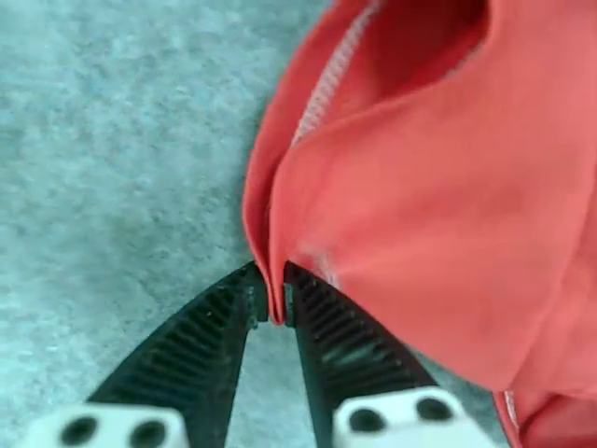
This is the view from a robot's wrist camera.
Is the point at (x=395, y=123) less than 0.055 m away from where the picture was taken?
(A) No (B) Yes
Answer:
A
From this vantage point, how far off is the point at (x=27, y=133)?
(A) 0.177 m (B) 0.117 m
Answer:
B
